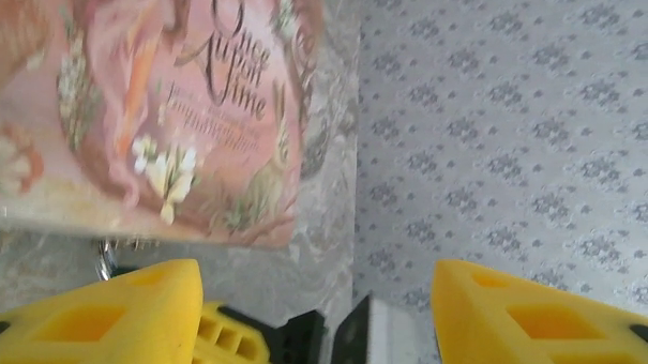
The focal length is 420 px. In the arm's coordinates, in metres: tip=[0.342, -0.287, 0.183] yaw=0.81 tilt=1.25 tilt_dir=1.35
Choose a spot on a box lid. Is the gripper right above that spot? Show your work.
Box lid: at (166, 49)
Going straight down, the gripper lands at: (60, 249)
Error right in the picture ≈ 0.041 m
Error up in the picture ≈ 0.069 m
Picture right, in the arm's axes = (cos(yaw), sin(yaw)) = (cos(0.81), sin(0.81)) = (0.689, 0.724)
Picture up, in the arm's axes = (-sin(yaw), cos(yaw)) = (-0.724, 0.689)
Move = error right * picture right + error up * picture up = 0.041 * (0.689, 0.724) + 0.069 * (-0.724, 0.689) = (-0.022, 0.077) m
Goal = tip + move = (0.342, -0.287) + (-0.022, 0.077) = (0.320, -0.210) m
Length of the move = sqrt((-0.022)^2 + 0.077^2) = 0.080 m
Lined up (within 0.02 m)? 0.080 >= 0.02, so no
